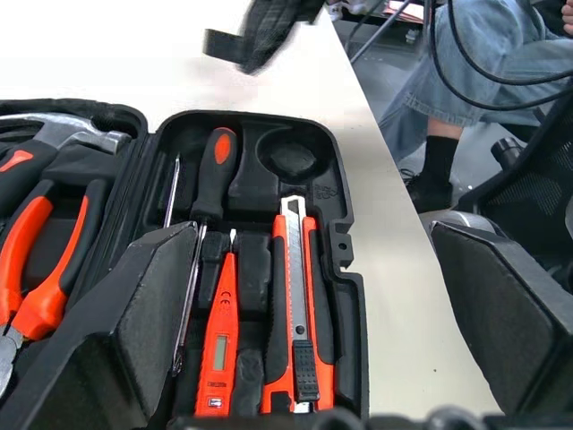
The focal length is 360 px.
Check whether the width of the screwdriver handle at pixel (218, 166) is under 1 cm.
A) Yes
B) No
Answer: B
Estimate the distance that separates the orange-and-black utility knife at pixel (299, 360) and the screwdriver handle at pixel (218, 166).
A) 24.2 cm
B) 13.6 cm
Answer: B
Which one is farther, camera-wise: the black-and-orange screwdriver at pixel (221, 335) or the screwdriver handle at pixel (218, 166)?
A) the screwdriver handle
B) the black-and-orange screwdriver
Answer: A
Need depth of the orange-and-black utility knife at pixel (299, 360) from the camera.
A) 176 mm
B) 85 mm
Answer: A
